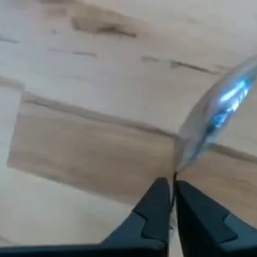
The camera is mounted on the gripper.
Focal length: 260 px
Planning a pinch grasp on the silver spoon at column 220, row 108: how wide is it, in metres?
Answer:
Maybe 0.016 m.
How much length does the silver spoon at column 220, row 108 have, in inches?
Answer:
It measures roughly 2.4 in.
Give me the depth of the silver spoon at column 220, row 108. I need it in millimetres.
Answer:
The camera is 121 mm from the silver spoon at column 220, row 108.
